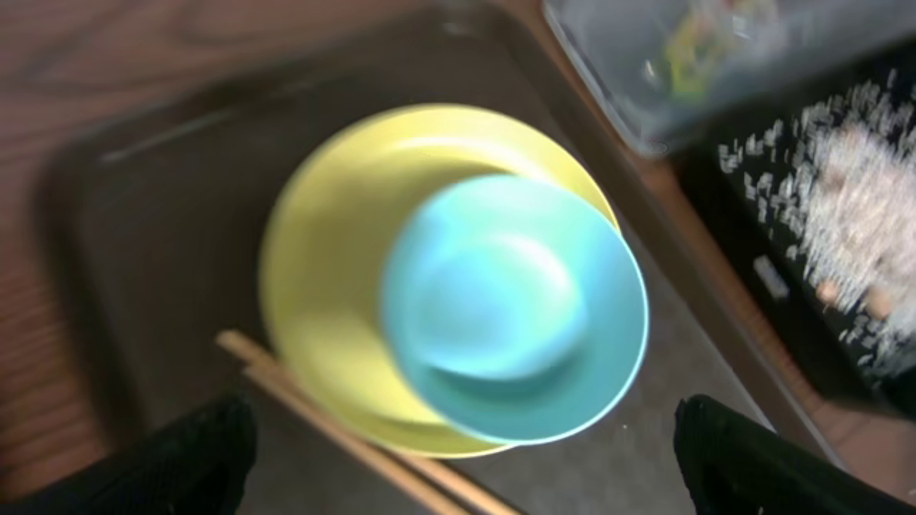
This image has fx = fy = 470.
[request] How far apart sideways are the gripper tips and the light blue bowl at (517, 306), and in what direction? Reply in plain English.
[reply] Probably 3.0 centimetres right.
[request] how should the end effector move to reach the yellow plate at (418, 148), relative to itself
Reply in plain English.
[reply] 2.4 centimetres left, 1.3 centimetres up and 19.0 centimetres forward to get there.
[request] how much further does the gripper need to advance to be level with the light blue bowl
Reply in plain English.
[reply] The light blue bowl: 14.1 centimetres.
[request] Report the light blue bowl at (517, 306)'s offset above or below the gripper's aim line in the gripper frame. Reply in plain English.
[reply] The TCP, moving up or down in the end effector's frame to center on the light blue bowl at (517, 306), needs to go 6.1 centimetres down.
